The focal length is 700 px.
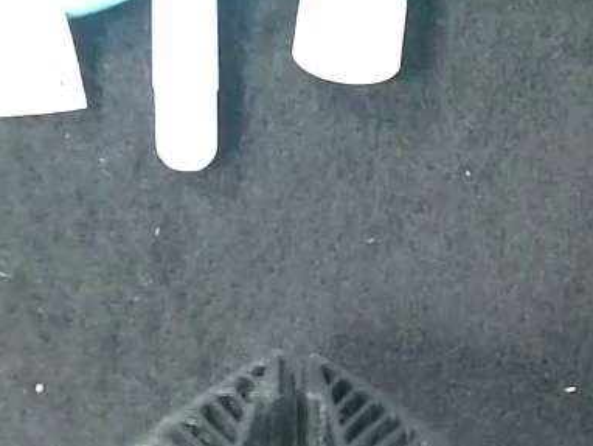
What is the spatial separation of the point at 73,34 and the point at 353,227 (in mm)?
79

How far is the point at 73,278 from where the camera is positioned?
168mm

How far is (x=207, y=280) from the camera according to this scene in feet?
0.541

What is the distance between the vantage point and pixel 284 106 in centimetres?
16.5

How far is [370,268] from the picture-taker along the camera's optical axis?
160 millimetres

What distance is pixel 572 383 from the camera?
0.152 meters

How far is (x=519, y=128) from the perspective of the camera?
0.517 ft

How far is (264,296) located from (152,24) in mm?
66

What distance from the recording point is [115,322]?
16.6cm

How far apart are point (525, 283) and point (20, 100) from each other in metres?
0.121

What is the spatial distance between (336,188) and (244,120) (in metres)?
0.026

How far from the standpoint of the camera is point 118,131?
0.170 meters

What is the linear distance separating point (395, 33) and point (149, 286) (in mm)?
79

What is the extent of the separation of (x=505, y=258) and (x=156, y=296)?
0.081 meters

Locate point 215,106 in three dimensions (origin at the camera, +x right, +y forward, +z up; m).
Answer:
(-0.018, 0.162, 0.026)

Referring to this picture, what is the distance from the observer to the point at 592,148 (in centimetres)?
15.6

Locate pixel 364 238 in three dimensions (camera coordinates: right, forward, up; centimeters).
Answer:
(1.5, 16.1, -0.4)

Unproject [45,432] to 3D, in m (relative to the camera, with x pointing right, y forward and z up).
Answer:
(-0.058, 0.164, -0.049)
